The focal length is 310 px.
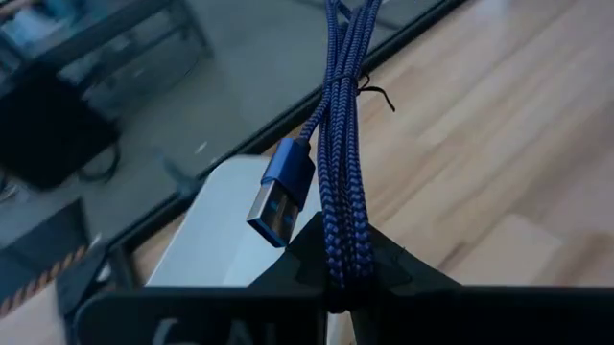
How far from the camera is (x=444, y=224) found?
0.286m

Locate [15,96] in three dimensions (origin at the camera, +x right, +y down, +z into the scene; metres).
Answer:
(-1.561, -0.423, 1.635)

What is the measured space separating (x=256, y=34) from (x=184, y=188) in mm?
2538

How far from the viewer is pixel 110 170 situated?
1907mm

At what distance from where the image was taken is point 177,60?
2.625 m

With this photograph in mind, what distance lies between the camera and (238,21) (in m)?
2.847

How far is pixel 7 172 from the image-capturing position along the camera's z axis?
1769mm

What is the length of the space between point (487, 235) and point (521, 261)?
0.031 m

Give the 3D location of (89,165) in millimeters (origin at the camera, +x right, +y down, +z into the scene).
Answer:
(-1426, -68, 1997)

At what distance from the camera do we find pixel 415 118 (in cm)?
37.9

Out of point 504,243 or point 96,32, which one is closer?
point 504,243

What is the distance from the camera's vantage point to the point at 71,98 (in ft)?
6.195

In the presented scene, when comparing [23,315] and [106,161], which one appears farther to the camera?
[106,161]

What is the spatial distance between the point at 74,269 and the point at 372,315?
385 millimetres

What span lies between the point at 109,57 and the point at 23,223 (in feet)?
4.408

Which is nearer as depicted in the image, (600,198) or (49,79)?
(600,198)

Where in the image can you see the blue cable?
(338,144)

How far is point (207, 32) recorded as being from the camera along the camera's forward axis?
2.830 meters
